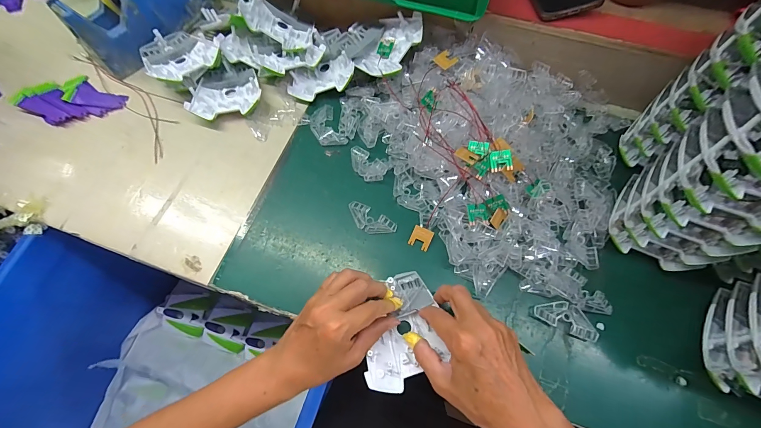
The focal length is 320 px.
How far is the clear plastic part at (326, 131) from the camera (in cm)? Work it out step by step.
Endpoints: (324, 104), (344, 145)
Physical size ≈ 6.4 cm
Size in the image = sqrt((344 - 324)^2 + (145 - 104)^2) = 46 px
Depth = focal length * physical size / size in the image = 320 * 6.4 / 46 = 44.5 cm
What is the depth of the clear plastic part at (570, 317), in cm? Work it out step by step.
Endpoints: (533, 306), (598, 338)
Physical size ≈ 8.0 cm
Size in the image = sqrt((598 - 533)^2 + (338 - 306)^2) = 72 px
Depth = focal length * physical size / size in the image = 320 * 8.0 / 72 = 35.6 cm
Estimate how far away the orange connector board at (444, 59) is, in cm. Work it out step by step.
Endpoints: (437, 54), (453, 66)
Physical size ≈ 2.6 cm
Size in the image = sqrt((453 - 437)^2 + (66 - 54)^2) = 20 px
Depth = focal length * physical size / size in the image = 320 * 2.6 / 20 = 41.6 cm
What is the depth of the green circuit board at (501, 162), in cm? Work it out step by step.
Endpoints: (489, 162), (512, 159)
Physical size ≈ 2.9 cm
Size in the image = sqrt((512 - 489)^2 + (162 - 159)^2) = 23 px
Depth = focal length * physical size / size in the image = 320 * 2.9 / 23 = 40.3 cm
